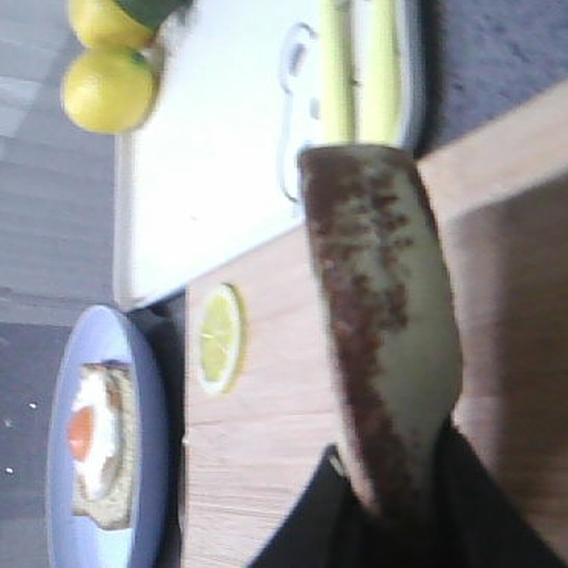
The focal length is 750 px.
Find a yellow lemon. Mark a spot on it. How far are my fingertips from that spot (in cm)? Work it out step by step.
Where the fingertips would meet: pixel (403, 496), depth ≈ 11.7 cm
Yellow lemon: pixel (107, 84), depth ≈ 54.8 cm
Ahead = object depth - fingertip depth = 54.8 - 11.7 = 43.1 cm
Right of the fingertips ≈ -20.2 cm
Down from the fingertips ≈ -18.0 cm
Distance = √(ahead² + right² + down²) = √(43.1² + (-20.2)² + (-18.0)²) = 50.9 cm
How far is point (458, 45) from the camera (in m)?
0.29
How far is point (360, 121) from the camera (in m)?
0.34
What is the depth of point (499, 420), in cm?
23.1
